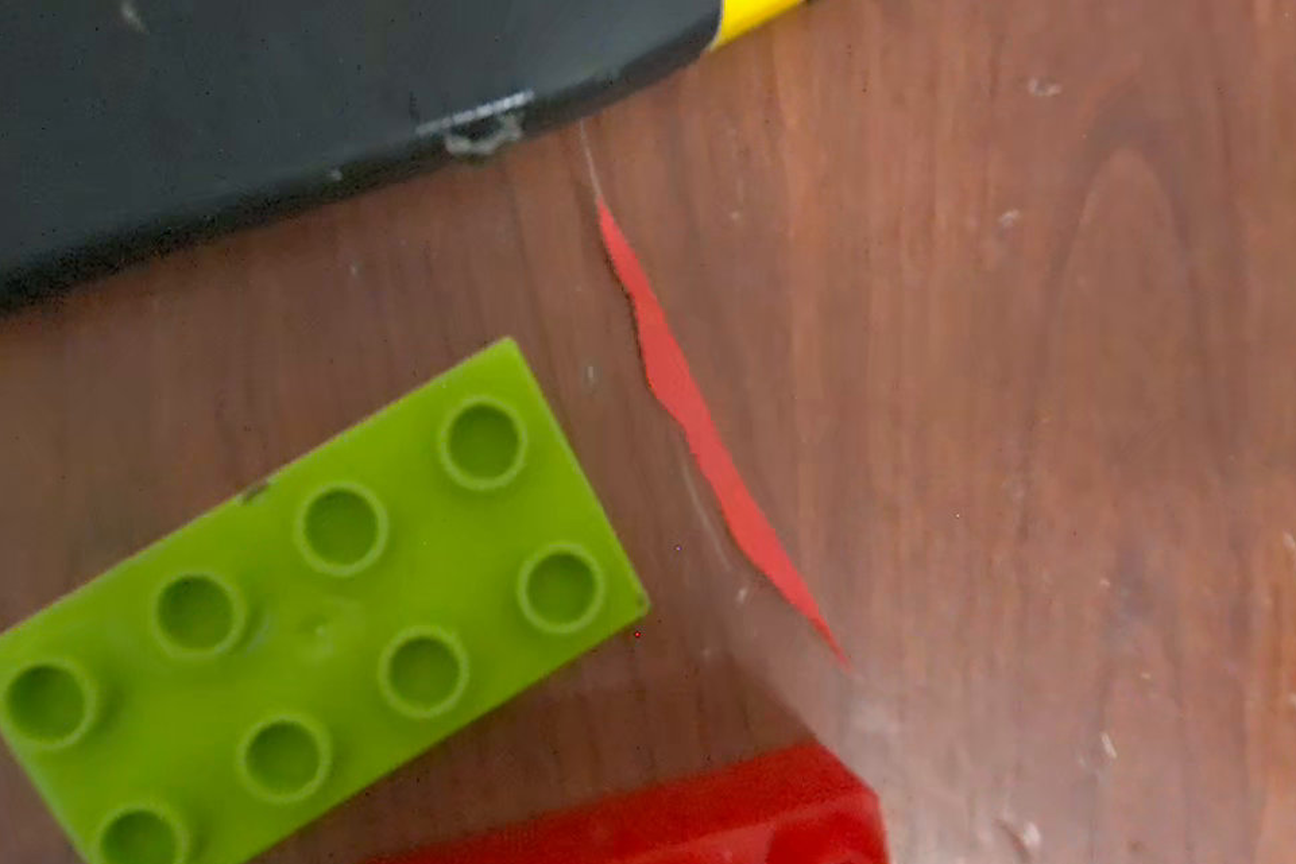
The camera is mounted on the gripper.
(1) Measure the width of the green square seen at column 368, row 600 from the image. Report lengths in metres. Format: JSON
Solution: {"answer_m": 0.032}
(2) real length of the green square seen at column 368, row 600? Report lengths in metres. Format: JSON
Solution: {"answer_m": 0.064}
